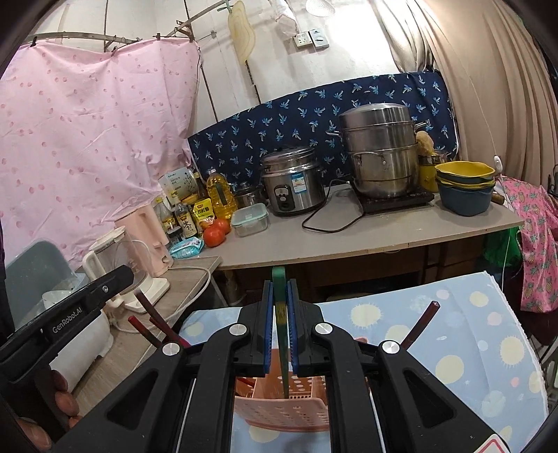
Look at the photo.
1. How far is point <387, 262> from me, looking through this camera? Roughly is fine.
26 inches.
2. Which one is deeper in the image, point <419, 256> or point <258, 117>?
Point <258, 117>.
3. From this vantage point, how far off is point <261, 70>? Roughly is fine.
37 inches.
